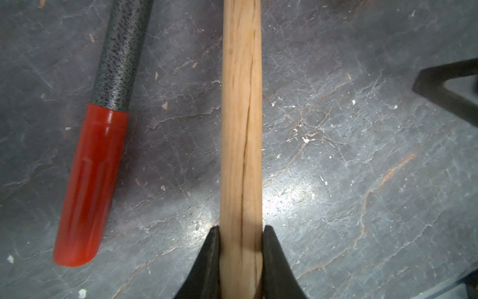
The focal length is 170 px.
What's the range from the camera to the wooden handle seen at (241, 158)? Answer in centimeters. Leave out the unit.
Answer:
8.8
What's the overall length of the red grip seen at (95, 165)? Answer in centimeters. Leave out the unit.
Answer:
11.0
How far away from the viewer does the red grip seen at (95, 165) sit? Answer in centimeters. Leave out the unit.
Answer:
11.7
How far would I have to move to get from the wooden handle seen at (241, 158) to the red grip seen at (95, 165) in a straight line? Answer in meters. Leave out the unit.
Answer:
0.107
